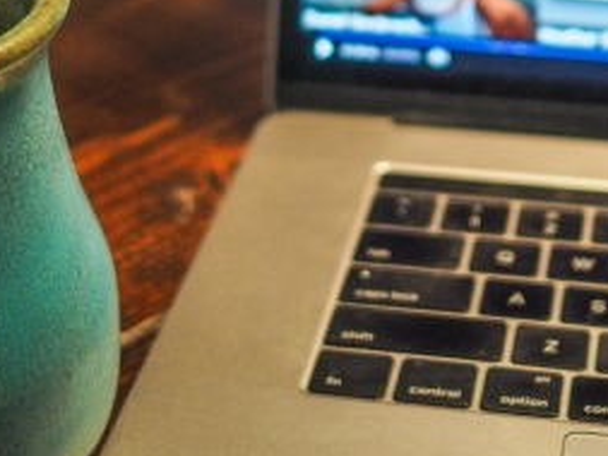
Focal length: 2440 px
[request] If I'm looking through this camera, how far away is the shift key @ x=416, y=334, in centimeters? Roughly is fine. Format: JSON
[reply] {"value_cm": 54}
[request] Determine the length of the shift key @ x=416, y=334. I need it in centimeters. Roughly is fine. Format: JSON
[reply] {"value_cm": 4}
